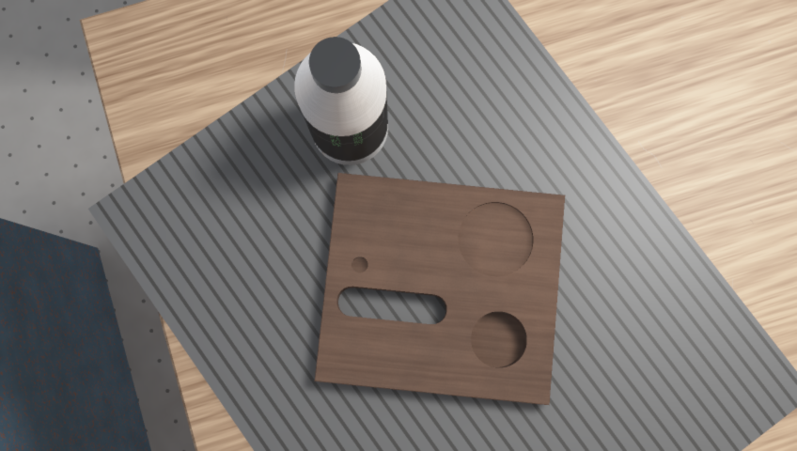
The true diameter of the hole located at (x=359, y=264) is 1 cm.
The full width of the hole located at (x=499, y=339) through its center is 4 cm.
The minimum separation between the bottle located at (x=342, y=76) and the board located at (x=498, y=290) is 1 cm.
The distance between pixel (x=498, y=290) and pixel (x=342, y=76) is 21 cm.
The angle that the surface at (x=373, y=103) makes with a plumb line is 27°.
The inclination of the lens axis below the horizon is 82°.
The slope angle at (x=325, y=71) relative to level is 0°.
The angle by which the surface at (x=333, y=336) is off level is 0°.
